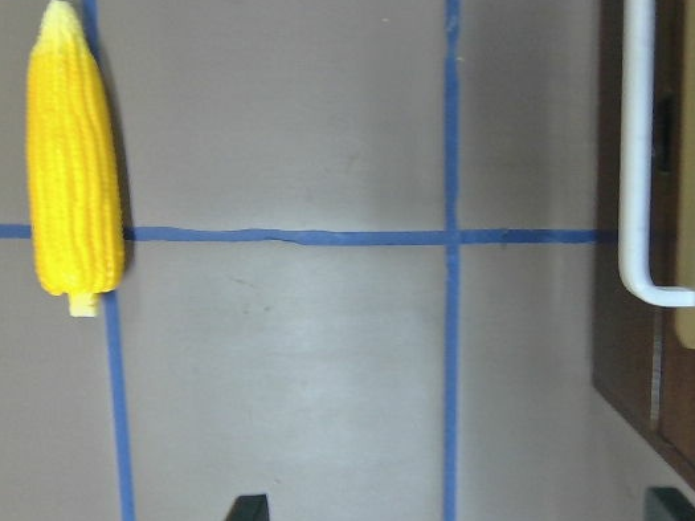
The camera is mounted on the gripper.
Query: What is the longest dimension of the corn seen at (73,179) (centimeters)? Number only.
Result: 18.9
Query: I'd like the distance from the camera to the corn seen at (73,179). [centimeters] Number only.
Result: 35.7
